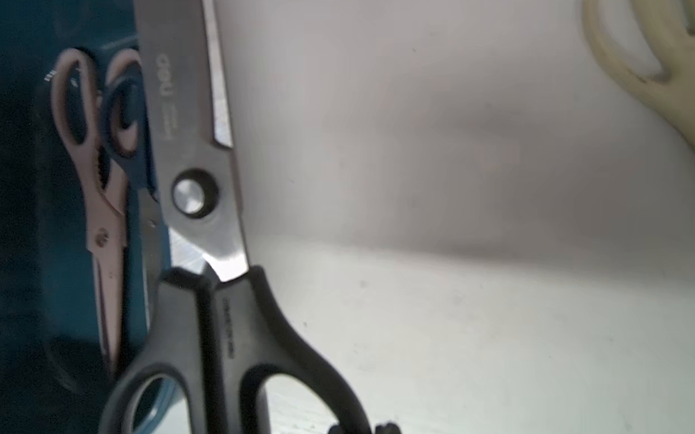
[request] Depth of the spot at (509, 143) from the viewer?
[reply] roughly 7.7 inches
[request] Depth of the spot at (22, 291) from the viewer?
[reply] roughly 9.5 inches
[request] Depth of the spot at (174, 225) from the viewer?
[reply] roughly 3.3 inches
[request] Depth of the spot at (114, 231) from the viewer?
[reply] roughly 9.2 inches
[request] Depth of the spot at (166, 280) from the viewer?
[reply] roughly 3.3 inches
